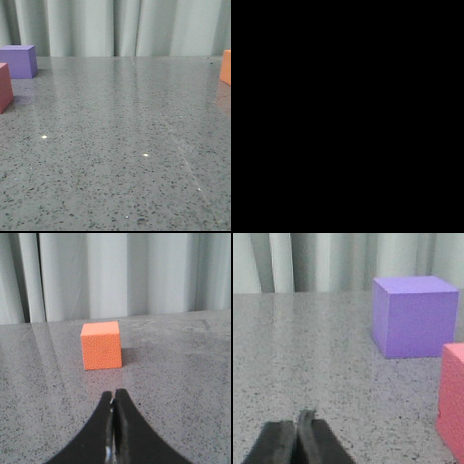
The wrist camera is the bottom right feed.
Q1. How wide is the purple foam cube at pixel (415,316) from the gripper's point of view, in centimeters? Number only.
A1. 7.8

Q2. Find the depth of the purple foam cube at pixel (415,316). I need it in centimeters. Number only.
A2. 41.2

